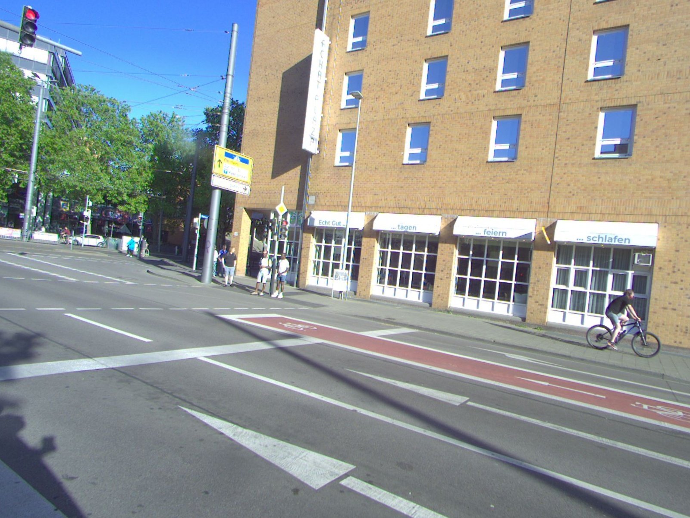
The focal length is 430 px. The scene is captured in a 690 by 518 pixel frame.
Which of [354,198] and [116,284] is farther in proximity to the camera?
[354,198]

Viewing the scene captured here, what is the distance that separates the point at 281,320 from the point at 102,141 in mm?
57096

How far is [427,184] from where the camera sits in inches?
725

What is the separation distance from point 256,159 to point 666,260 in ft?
65.8

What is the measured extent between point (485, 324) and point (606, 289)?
655 cm

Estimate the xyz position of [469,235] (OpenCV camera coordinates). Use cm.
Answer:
(499, -89, 1679)

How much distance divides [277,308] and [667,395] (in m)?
10.6

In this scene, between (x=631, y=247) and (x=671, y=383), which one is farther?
(x=631, y=247)

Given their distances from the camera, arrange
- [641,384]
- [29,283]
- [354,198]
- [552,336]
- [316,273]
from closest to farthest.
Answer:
1. [641,384]
2. [29,283]
3. [552,336]
4. [354,198]
5. [316,273]

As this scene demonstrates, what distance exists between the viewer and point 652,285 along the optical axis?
1353 cm

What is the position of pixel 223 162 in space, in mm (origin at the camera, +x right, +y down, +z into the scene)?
(-5550, -4252, 20117)

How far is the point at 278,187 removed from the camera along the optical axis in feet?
77.6

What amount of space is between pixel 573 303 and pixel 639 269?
2.40 m

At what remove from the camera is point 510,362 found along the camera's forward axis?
9064 mm

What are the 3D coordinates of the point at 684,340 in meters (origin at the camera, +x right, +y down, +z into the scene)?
(10.85, 2.49, 12.83)

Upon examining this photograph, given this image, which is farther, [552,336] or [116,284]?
[116,284]

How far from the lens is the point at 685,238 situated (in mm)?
13026

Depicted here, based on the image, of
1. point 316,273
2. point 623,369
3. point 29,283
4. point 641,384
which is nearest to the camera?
point 641,384

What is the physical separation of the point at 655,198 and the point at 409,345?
408 inches

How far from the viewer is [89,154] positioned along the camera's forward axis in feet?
176

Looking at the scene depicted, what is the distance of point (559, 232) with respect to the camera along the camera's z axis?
48.7 ft

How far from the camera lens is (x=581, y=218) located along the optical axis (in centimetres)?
1482

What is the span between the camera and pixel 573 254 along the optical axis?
15053 millimetres
